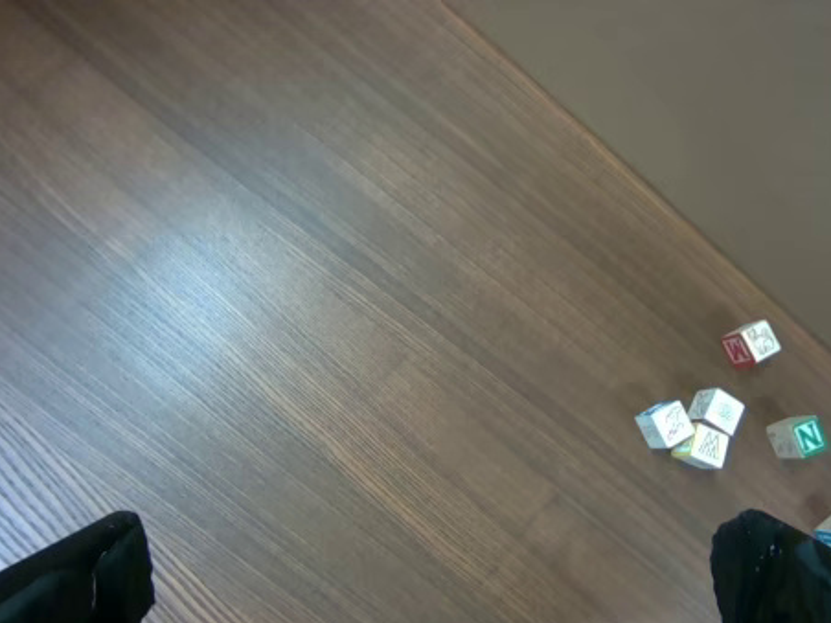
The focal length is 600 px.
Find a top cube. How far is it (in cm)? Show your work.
Pixel: (749, 342)
Opposite edges: (728, 356), (772, 334)
Size in the image = √((772 − 728)² + (356 − 334)²) = 49 px
Actual size ≈ 4.2 cm
Depth = focal length × actual size / size in the image = 600 × 4.2 / 49 = 51.4 cm
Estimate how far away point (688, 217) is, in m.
0.576
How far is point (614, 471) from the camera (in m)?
0.503
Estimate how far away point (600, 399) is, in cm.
51.5
